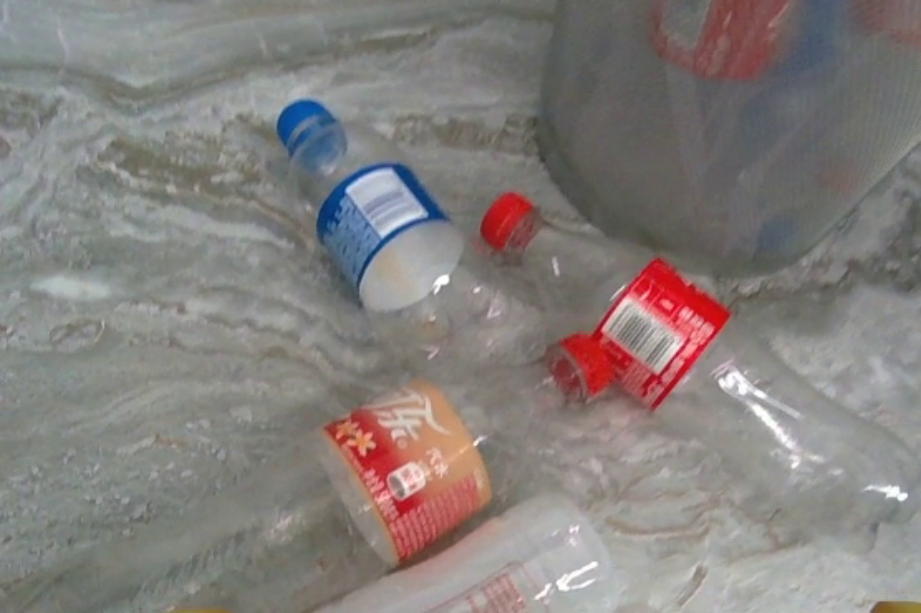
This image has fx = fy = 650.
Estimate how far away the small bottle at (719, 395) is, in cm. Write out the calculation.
Actual span ≈ 23.4 cm
Edges: (486, 216), (883, 521)
Span in the image = √((883 − 486)² + (521 − 216)²) = 501 px
Depth = focal length × actual span / span in the image = 650 × 23.4 / 501 = 30.4 cm
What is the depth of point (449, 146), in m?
0.397
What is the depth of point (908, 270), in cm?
43.7
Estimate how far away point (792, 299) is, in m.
0.401
